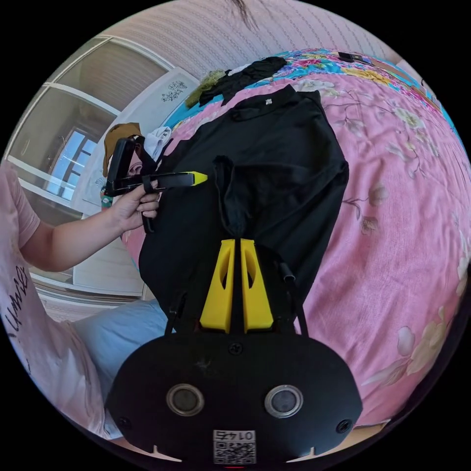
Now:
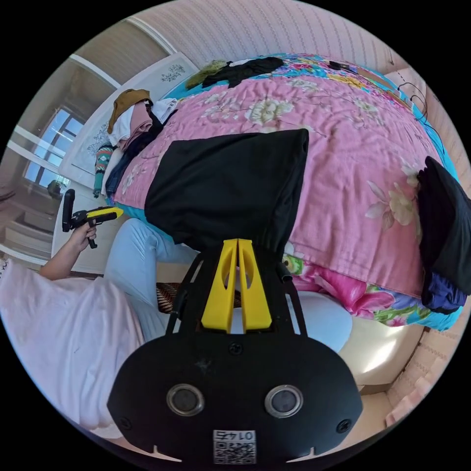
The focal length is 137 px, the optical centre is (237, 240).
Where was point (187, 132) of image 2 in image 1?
hidden
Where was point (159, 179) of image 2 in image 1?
[146, 247]
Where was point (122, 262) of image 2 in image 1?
[126, 322]
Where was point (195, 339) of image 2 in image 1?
on the gripper
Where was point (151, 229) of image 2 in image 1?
hidden
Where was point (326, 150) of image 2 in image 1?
[353, 256]
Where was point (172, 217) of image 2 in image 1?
[160, 297]
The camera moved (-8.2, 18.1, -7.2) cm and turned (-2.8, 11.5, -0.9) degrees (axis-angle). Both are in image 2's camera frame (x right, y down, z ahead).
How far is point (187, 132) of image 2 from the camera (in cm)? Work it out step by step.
Same point in image 1: hidden, so can't triangulate
Depth ≈ 37.6 cm
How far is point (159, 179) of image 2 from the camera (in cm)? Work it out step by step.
Same point in image 1: (146, 247)
Lens distortion: too large to triangulate
Depth ≈ 35.0 cm
